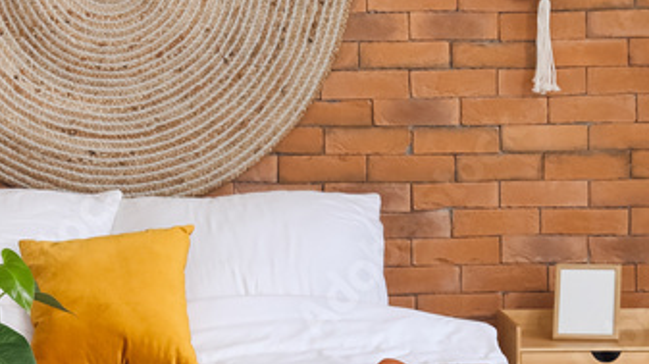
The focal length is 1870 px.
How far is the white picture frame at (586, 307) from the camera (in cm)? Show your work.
Opposite edges: (586, 264), (586, 340)
Physical size: about 19.2 cm
Size in pixels = 340 - 264 = 76 px
Distance = focal length * physical size / size in pixels = 1870 * 19.2 / 76 = 472.4 cm
